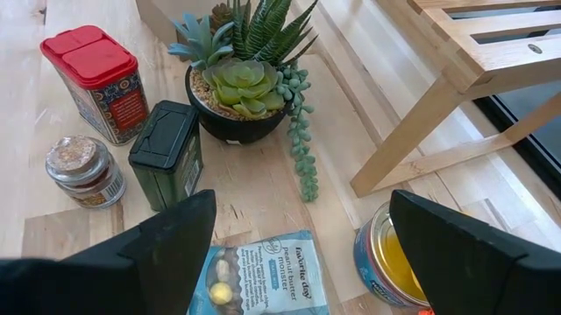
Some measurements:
Operator: What's nearer the camera in this picture, the can at <96, 66> or the dark green tin?
Robot: The dark green tin.
Operator: I'd like to know the distance between the can at <96, 66> and the tiny round jar at <82, 167>.
Robot: Roughly 7.9 cm.
Operator: Give the depth of the potted succulent relative to the camera.
Robot: Roughly 24.2 cm.
Operator: how wide the tiny round jar is?
Robot: Roughly 4.2 cm.
Operator: The tiny round jar: how long?
Robot: Roughly 6.5 cm.
